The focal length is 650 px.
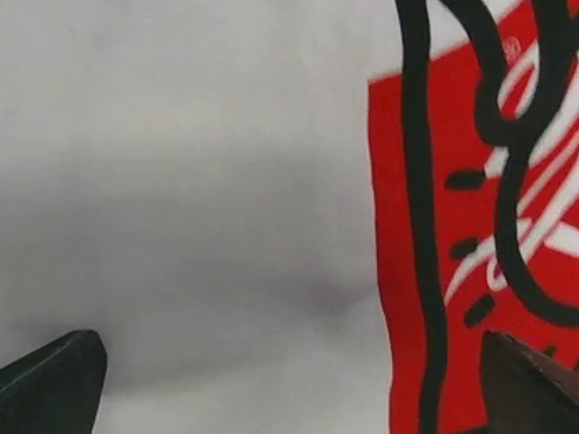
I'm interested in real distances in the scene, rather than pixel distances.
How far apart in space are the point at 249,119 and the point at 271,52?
15mm

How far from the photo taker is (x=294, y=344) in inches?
6.58

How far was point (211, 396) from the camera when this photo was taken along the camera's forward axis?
166 millimetres

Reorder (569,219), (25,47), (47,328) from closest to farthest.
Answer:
(25,47), (47,328), (569,219)

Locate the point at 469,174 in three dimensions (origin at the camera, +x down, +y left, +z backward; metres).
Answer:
(-0.011, -0.045, -0.162)

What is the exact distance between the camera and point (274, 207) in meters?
0.151

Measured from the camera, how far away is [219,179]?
145mm

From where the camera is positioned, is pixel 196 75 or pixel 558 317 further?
pixel 558 317

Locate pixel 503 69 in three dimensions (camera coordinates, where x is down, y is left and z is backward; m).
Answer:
(-0.035, -0.051, -0.154)

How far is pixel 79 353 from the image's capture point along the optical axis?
0.135 m

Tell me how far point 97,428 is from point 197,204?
6.2 centimetres

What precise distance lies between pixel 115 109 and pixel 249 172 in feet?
0.103

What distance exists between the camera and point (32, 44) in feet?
0.408

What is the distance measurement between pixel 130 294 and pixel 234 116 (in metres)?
0.047

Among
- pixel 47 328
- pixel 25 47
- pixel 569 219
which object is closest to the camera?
pixel 25 47

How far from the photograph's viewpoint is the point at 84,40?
127 mm

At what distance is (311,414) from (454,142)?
0.083 m

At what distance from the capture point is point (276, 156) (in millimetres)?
146

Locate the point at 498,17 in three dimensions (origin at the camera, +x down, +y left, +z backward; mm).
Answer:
(-46, -48, -149)

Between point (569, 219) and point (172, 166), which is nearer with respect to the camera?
point (172, 166)

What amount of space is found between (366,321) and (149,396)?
0.191 ft

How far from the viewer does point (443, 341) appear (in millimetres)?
181
